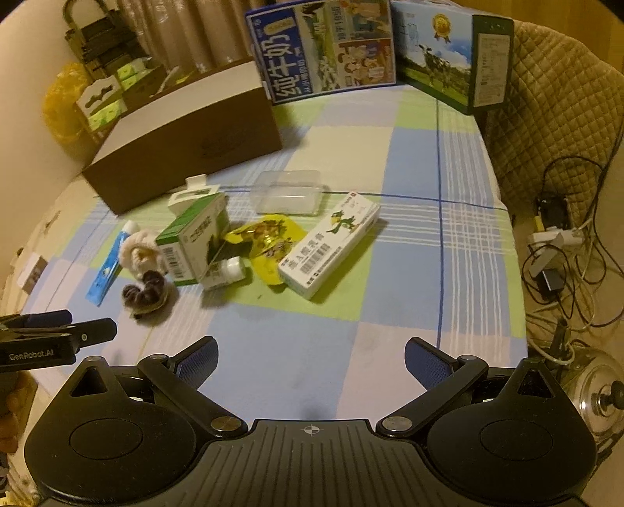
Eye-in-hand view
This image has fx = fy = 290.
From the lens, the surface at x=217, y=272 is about 30 centimetres away.
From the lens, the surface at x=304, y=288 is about 26 centimetres away.
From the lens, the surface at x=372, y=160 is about 39 centimetres away.
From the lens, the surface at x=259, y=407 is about 23 centimetres away.
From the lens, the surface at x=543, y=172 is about 56 centimetres away.
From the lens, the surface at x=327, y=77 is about 51 centimetres away.
